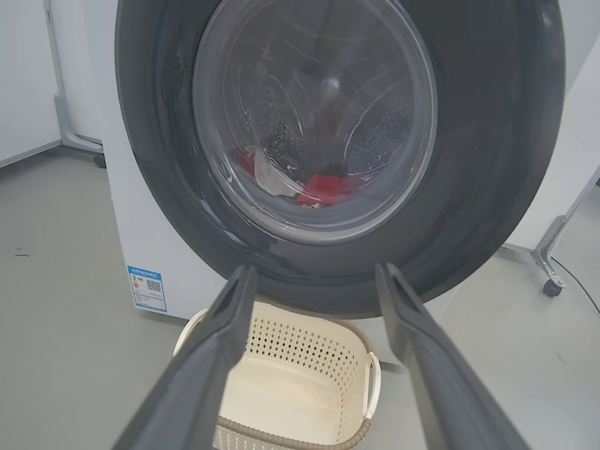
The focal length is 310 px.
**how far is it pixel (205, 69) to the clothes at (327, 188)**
22.1 centimeters

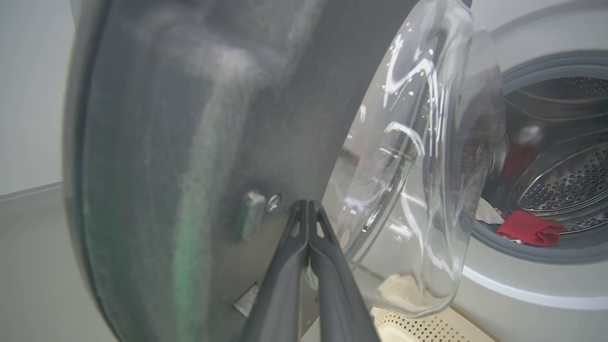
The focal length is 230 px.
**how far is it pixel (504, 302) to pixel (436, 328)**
15.3 centimeters

